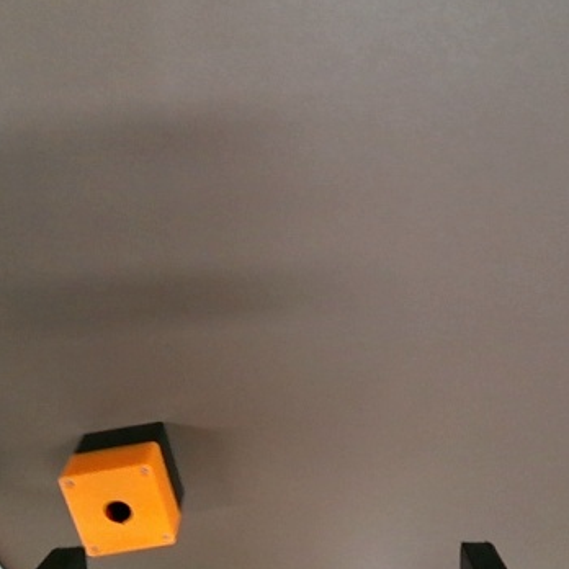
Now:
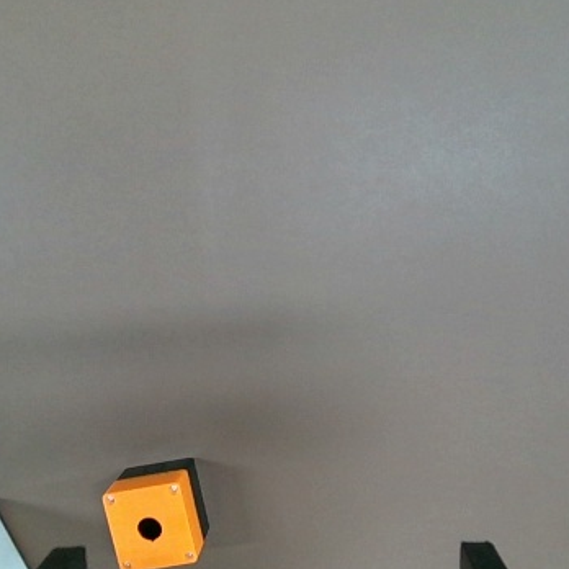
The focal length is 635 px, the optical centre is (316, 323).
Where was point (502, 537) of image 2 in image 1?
[504, 495]
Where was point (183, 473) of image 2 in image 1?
[153, 447]
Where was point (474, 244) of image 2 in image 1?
[505, 178]
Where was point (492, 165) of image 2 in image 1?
[537, 78]
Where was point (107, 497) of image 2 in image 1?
[65, 480]
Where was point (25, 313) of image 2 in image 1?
out of view
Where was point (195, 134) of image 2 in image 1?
[150, 22]
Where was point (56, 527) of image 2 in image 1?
[6, 496]
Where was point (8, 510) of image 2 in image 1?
out of view
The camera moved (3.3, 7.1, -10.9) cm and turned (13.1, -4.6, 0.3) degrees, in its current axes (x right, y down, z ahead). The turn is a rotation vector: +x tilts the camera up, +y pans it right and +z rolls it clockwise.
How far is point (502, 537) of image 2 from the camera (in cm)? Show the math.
Same point in image 1: (504, 495)
Lens distortion: small
Without the rotation = (504, 495) rotated by (-13.1, 4.6, -0.3) degrees = (584, 671)
Shift in y = 671 − 537 = 134 px
Pixels from centre = 671 − 323 = 348 px
Depth = (focal length × move down − pixels from centre × move ahead) / shift = (635 × 7.1 − 348 × (-10.9)) / 134 = (4508.5 − (-3793.2)) / 134 = 8301.7 / 134 = 62.0 cm
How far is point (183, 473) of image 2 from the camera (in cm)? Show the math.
Same point in image 1: (153, 447)
Lens distortion: small
Without the rotation = (153, 447) rotated by (-13.1, 4.6, -0.3) degrees = (198, 605)
Shift in y = 605 − 473 = 132 px
Pixels from centre = 605 − 323 = 282 px
Depth = (focal length × move down − pixels from centre × move ahead) / shift = (635 × 7.1 − 282 × (-10.9)) / 132 = (4508.5 − (-3073.8)) / 132 = 7582.3 / 132 = 57.4 cm
